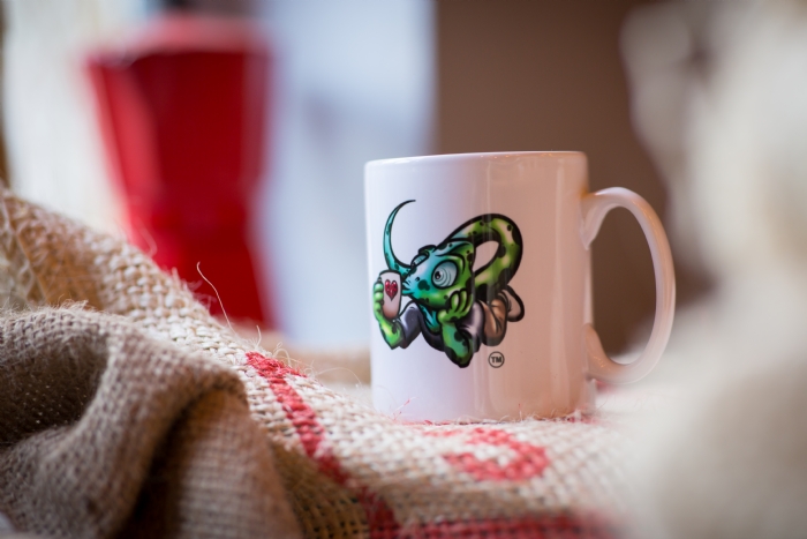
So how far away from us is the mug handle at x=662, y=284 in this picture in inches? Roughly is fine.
16
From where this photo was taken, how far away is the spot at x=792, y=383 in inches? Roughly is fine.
13
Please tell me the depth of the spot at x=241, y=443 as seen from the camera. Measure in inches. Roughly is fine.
13
